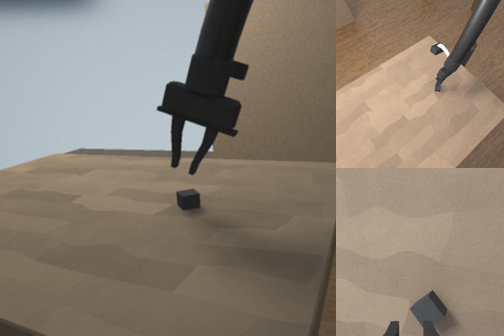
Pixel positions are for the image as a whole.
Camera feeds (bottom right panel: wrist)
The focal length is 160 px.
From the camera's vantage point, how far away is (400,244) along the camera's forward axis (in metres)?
0.193

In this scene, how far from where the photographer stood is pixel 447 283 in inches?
7.05

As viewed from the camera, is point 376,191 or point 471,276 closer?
point 471,276

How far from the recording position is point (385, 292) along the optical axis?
203mm

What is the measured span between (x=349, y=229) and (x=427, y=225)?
0.363 ft

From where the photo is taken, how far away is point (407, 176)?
0.186 m

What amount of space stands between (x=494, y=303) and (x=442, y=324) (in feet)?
0.199

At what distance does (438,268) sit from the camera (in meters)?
0.181

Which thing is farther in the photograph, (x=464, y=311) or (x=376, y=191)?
(x=376, y=191)

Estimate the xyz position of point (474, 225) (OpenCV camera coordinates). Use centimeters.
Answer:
(5.6, -2.7, 16.8)

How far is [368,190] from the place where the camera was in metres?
0.202

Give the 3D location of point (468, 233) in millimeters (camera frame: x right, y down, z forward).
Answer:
(51, -19, 170)

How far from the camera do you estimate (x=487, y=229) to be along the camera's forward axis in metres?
0.164

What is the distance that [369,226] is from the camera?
20.5 centimetres

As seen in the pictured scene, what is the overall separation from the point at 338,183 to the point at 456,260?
0.625 ft

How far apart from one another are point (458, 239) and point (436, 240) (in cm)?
2.3

